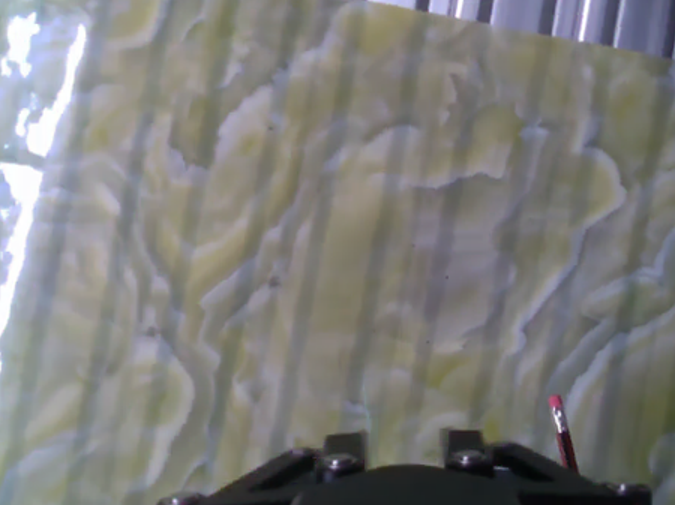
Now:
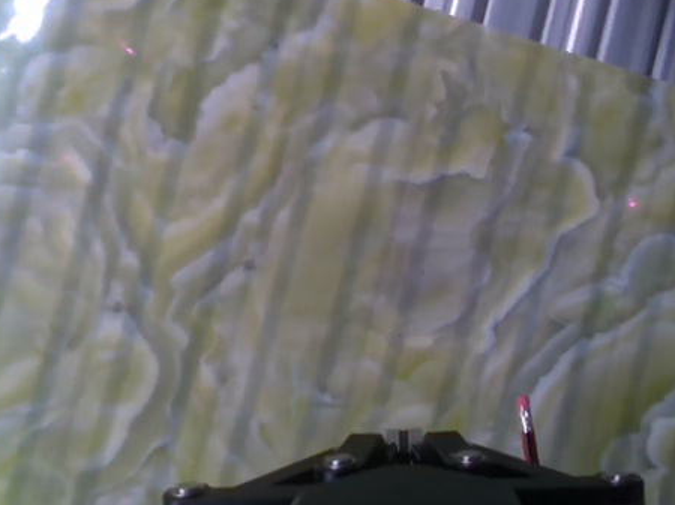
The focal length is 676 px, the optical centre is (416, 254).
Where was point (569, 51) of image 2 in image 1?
[581, 41]
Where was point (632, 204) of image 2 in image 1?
[661, 191]
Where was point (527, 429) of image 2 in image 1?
[561, 429]
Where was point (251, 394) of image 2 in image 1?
[285, 410]
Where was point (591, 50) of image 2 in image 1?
[605, 37]
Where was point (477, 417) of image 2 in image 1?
[514, 420]
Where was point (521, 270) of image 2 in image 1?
[548, 268]
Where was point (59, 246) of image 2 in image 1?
[94, 277]
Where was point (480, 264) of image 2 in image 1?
[505, 264]
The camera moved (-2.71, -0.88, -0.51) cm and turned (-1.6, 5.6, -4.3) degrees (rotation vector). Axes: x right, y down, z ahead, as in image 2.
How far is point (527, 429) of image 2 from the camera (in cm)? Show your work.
Match in image 1: (561, 429)
Lens distortion: small
With the camera's turn undone = (561, 429) rotated by (1.6, -5.6, 4.3) degrees = (480, 414)
Disparity in x = 480 − 527 = -47 px
Pixels from centre = 480 − 416 = 64 px
Depth = (focal length × move right − pixels from centre × move ahead) / disparity = (676 × (-2.71) − 64 × (-0.51)) / (-47) = (-1831.96 − (-32.64)) / (-47) = -1799.32 / (-47) = 38.3 cm
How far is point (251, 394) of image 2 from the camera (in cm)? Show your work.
Match in image 1: (285, 410)
Lens distortion: small
With the camera's turn undone = (285, 410) rotated by (1.6, -5.6, 4.3) degrees = (205, 381)
Disparity in x = 205 − 251 = -46 px
Pixels from centre = 205 − 416 = -211 px
Depth = (focal length × move right − pixels from centre × move ahead) / disparity = (676 × (-2.71) − (-211) × (-0.51)) / (-46) = (-1831.96 − 107.61) / (-46) = -1939.57 / (-46) = 42.2 cm
